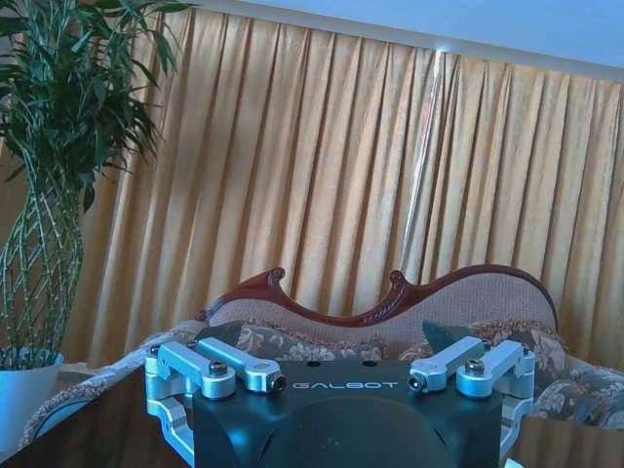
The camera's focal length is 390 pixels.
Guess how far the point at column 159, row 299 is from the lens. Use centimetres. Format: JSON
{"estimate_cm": 233.4}
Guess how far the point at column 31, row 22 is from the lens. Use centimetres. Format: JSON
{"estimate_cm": 152.4}
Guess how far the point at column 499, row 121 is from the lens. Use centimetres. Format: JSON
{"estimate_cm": 241.5}
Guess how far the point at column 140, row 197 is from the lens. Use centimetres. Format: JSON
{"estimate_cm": 233.3}
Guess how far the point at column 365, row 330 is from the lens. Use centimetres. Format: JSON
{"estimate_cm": 175.8}
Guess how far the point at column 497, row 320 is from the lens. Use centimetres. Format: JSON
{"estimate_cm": 162.0}
